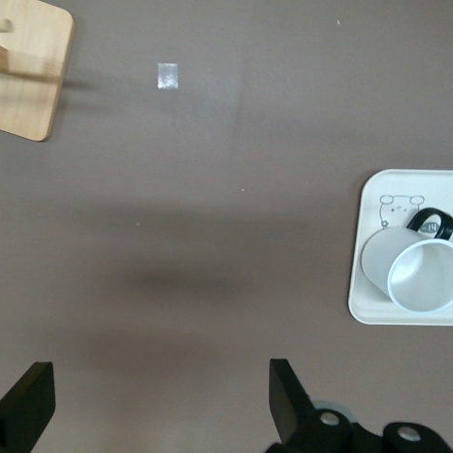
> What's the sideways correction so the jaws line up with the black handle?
313 mm right.
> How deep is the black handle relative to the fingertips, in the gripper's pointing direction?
About 265 mm.
